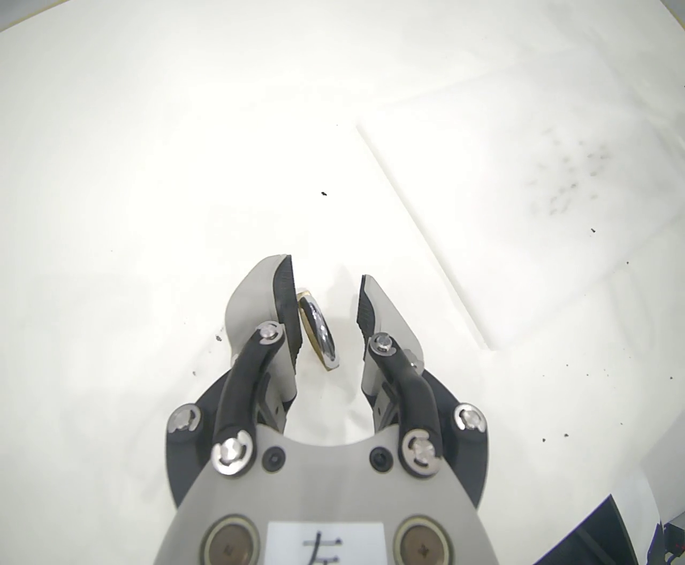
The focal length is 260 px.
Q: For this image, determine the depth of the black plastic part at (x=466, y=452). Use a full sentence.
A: In this image, the depth of the black plastic part at (x=466, y=452) is roughly 2.5 inches.
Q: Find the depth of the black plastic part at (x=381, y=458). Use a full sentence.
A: Along the camera's viewing axis, the black plastic part at (x=381, y=458) is 2.4 inches out.
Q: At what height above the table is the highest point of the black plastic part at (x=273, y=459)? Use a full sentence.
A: Measured up from the table, the highest point of the black plastic part at (x=273, y=459) is at 4.3 inches.
